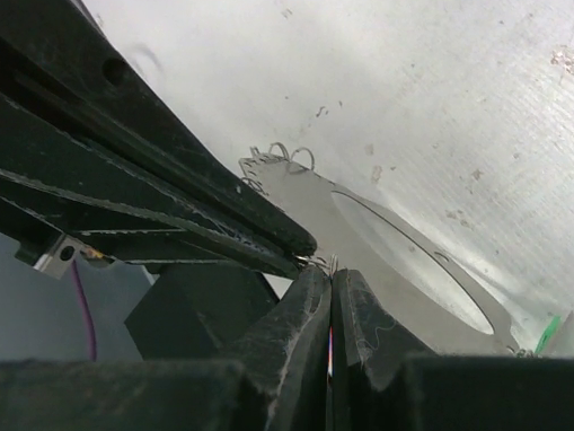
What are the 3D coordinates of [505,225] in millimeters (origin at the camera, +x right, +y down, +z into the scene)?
(118, 5, 253)

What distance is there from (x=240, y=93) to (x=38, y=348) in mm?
334

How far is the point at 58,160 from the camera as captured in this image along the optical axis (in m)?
0.138

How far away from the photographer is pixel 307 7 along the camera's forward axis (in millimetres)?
347

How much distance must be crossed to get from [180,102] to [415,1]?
0.210m

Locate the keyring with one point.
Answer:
(405, 238)

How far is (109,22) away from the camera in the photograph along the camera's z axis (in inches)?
19.25

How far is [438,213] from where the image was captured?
27.6 cm

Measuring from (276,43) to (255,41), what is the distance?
0.070 ft

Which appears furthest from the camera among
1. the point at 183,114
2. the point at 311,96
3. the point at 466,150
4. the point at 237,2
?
the point at 183,114

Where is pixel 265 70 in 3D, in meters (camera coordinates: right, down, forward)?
(-0.015, -0.107, 0.365)

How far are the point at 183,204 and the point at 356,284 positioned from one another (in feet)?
0.189

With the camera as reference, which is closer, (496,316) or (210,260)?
(210,260)

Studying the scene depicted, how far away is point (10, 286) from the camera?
553 millimetres

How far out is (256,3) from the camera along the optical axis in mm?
376

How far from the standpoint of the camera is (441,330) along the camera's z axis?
0.858ft

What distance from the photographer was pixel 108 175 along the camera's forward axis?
14.2 cm

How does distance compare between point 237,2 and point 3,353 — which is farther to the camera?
point 3,353
